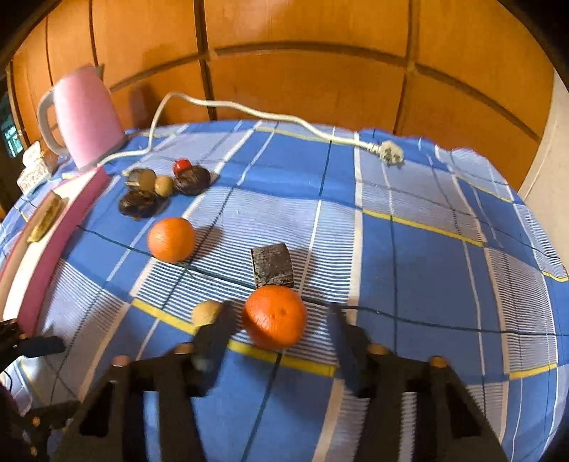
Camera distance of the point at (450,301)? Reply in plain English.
Along the camera's viewing axis, the point at (450,301) is 14.2 cm out.
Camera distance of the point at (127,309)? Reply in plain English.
Along the camera's viewing axis, the point at (127,309) is 14.4 cm out.
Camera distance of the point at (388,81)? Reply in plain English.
Along the camera's viewing axis, the point at (388,81) is 26.2 cm out.
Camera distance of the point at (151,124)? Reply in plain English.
Along the camera's viewing axis, the point at (151,124) is 43.1 cm out.
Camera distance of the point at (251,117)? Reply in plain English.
Along the camera's viewing axis, the point at (251,117) is 38.3 cm out.
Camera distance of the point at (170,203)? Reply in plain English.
Along the camera's viewing axis, the point at (170,203) is 22.7 cm out.
